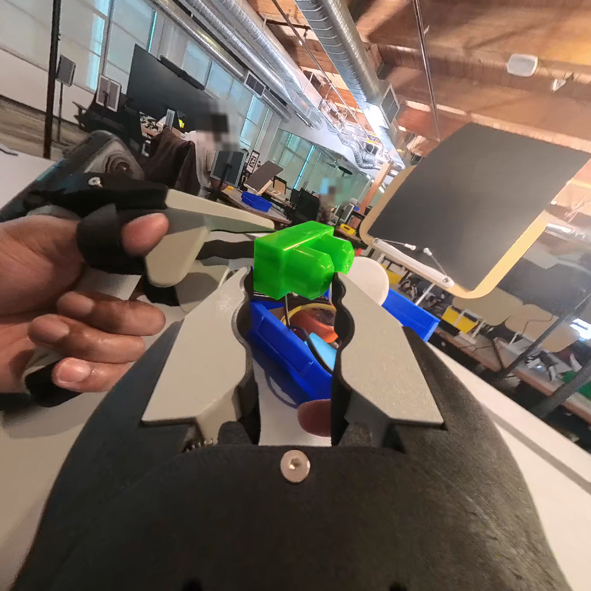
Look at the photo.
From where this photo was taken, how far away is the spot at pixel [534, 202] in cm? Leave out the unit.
51.5

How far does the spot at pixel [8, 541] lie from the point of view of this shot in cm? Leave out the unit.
11.2

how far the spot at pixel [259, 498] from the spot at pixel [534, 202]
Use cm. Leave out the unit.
72.5

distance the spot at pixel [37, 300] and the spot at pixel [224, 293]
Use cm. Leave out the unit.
11.7

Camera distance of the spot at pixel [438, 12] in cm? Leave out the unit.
278.2

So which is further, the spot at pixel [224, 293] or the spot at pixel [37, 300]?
spot at pixel [37, 300]

